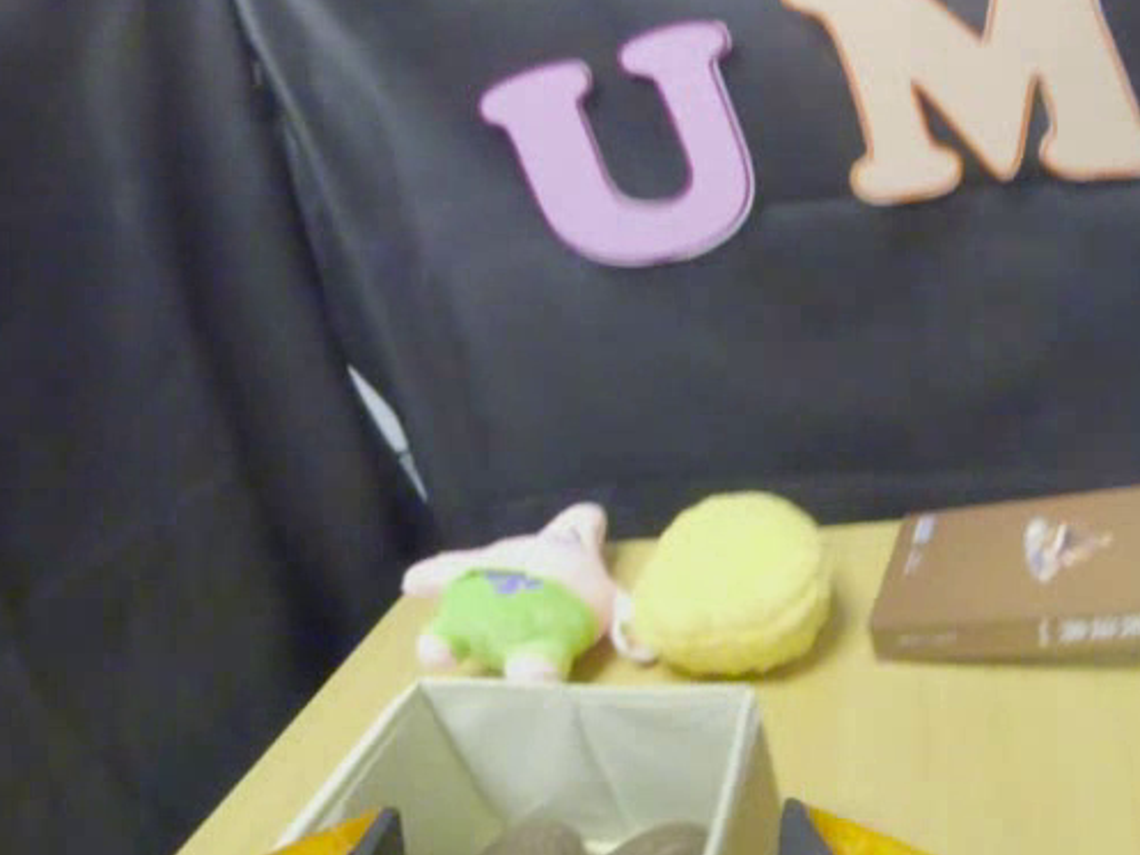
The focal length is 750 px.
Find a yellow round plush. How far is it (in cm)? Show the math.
Pixel: (728, 594)
Edge pixels: (634, 584), (829, 584)
Apparent span = 829 - 634 = 195 px
Actual span ≈ 15.0 cm
Distance from the camera = focal length · actual span / apparent span = 750 · 15.0 / 195 = 57.7 cm
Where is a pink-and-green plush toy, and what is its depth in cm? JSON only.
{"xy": [535, 601], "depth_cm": 61.1}
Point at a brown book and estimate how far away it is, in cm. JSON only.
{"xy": [1044, 578], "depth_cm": 48.5}
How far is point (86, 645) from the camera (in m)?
0.60
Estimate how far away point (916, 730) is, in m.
0.47
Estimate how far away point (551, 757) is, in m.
0.39
